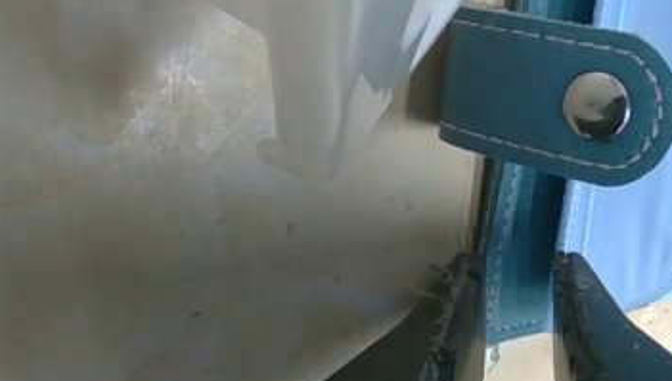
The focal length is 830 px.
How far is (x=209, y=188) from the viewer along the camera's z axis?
120 millimetres

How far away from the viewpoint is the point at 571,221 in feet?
0.473

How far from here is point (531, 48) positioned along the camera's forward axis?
116 millimetres

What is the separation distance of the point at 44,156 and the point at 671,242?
12.5cm

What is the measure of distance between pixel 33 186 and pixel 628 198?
4.14 inches

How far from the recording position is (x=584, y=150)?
111 mm

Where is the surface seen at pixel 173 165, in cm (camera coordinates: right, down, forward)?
(-2.1, -0.3, 11.6)

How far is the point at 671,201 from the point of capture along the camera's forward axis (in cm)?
16.8

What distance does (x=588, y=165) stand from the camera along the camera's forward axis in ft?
0.365

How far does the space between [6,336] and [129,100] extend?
0.104ft

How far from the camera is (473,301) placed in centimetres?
13.9

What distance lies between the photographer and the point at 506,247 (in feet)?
0.492

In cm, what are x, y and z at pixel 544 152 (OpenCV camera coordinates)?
(3.0, -0.5, 11.6)

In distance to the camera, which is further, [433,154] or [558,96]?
[433,154]

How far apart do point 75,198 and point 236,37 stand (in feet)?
0.095

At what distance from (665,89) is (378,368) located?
0.053m

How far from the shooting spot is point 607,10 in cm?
13.8

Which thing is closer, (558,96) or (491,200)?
(558,96)

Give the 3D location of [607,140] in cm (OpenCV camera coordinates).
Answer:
(3.7, -0.7, 10.9)
